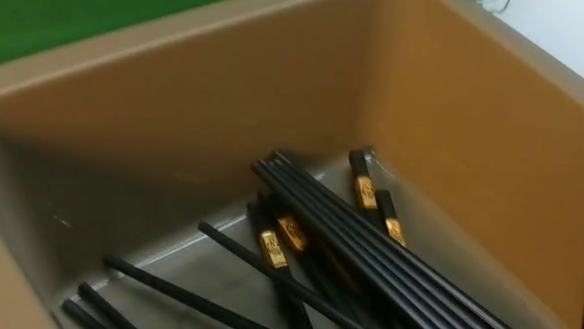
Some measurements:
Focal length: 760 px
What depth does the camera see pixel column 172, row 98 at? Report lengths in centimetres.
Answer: 30.0 cm
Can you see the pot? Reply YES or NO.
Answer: NO
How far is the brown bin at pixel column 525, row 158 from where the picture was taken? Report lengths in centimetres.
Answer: 31.5 cm
